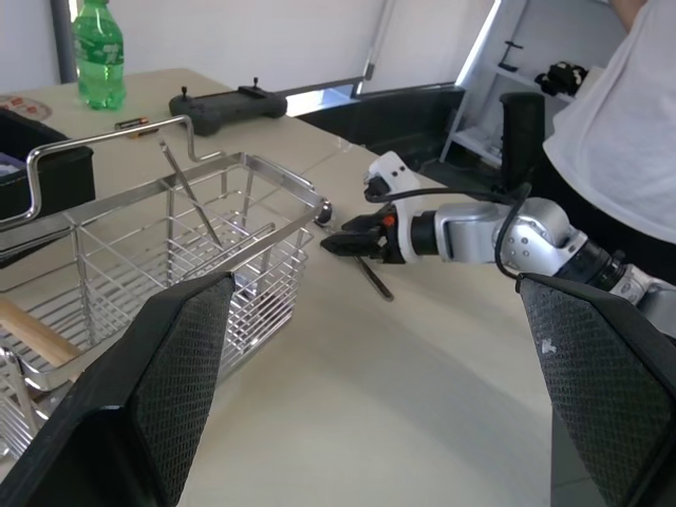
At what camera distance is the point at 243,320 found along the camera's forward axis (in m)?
0.328

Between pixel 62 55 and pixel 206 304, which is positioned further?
pixel 62 55

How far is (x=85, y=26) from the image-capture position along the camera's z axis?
0.561 meters

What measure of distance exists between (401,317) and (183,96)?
48.2 centimetres

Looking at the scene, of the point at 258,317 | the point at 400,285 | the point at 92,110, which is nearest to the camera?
the point at 258,317

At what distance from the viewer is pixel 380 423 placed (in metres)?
0.332

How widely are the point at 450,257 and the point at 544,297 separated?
1.105 feet

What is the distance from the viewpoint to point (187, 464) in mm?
72

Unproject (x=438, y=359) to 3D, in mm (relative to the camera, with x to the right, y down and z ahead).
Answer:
(94, 100, 400)

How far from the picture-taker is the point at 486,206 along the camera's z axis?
0.399m

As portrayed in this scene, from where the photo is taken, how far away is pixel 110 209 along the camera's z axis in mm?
252

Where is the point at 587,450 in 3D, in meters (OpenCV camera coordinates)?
(0.045, 0.036, 0.076)

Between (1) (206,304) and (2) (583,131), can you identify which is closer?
(1) (206,304)

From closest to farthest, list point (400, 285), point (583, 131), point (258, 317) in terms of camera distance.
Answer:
point (258, 317) < point (400, 285) < point (583, 131)

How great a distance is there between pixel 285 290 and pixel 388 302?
0.121m

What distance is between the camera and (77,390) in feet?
0.194

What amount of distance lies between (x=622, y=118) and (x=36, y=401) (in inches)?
36.07

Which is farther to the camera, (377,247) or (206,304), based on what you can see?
(377,247)

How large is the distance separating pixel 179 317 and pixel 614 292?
0.380 meters

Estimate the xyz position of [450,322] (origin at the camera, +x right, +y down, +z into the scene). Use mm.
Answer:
(117, 72, 444)

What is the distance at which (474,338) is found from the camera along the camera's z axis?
43.5 centimetres

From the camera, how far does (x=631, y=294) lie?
350mm

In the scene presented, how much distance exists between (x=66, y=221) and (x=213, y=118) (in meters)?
0.445
